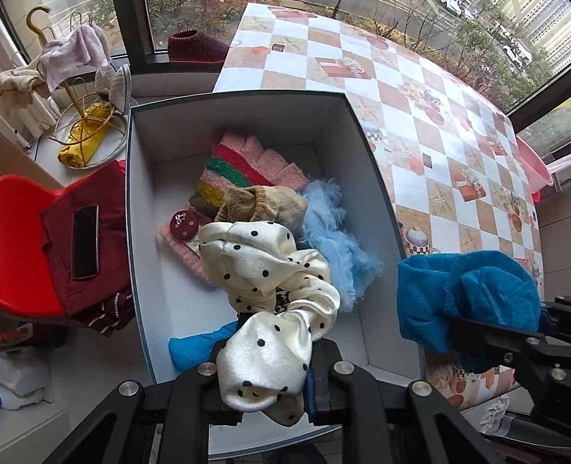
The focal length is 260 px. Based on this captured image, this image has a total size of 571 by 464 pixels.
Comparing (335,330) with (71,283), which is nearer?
(335,330)

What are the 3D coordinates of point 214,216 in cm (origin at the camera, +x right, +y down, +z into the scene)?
(-6.4, -1.4, 22.9)

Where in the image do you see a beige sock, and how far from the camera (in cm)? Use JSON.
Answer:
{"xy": [267, 206], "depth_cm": 19.2}

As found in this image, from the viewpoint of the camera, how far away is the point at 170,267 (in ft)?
0.788

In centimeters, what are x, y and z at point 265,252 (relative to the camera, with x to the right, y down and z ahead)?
(-0.7, 0.7, 9.2)

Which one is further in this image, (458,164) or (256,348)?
(458,164)

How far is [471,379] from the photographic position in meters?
0.275

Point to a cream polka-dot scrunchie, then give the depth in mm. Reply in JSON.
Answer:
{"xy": [267, 287], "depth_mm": 94}

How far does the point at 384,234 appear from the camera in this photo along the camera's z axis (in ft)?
0.703

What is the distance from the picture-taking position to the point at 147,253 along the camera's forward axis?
0.193 m

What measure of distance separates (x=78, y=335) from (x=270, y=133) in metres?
0.884

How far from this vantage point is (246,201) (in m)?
0.190

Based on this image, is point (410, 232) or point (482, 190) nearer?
point (410, 232)

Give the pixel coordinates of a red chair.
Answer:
[5, 253]

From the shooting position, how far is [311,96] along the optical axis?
22.5cm

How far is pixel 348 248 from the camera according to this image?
9.13 inches

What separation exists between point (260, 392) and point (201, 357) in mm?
132

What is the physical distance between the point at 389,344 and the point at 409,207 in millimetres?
194

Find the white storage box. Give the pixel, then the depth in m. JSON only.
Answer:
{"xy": [140, 228], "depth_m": 0.182}

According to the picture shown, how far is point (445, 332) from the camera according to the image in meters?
0.107

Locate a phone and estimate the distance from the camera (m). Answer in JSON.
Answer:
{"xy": [85, 240], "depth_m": 0.433}

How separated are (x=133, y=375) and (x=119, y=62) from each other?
1158mm
